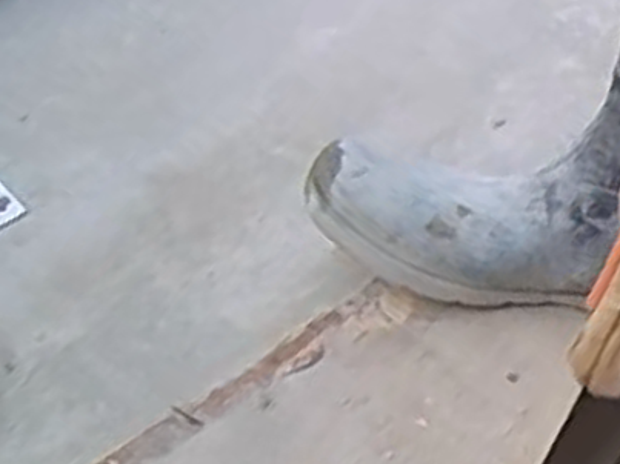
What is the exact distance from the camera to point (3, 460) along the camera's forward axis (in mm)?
564

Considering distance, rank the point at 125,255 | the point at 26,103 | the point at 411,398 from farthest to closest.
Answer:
1. the point at 26,103
2. the point at 125,255
3. the point at 411,398

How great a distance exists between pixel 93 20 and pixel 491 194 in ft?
1.284

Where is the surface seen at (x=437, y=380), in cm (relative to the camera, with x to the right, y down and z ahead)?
(6.6, 7.6, 56.6)

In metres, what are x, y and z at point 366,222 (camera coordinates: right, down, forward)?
(0.030, -0.005, 0.570)

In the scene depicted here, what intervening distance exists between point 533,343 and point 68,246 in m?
0.282

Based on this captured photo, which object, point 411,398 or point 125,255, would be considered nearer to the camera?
point 411,398

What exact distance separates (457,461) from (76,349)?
220 mm

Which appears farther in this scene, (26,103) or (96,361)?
(26,103)

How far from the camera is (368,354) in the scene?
1.907ft

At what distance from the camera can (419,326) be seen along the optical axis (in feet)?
1.945

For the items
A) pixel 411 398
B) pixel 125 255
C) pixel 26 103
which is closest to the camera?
pixel 411 398

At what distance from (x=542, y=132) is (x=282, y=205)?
0.597ft

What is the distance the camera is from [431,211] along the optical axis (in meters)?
0.568

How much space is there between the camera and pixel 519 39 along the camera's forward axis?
2.595ft

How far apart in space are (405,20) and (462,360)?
33.0 cm

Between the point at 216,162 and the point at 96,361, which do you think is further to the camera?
the point at 216,162

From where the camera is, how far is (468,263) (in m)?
0.558

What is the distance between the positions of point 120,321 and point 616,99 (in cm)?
29.6

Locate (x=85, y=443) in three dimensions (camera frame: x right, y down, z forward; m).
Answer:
(-0.114, 0.108, 0.573)

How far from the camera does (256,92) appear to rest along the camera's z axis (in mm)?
769

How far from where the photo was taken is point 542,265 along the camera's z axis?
555mm

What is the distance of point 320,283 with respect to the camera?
0.642 metres
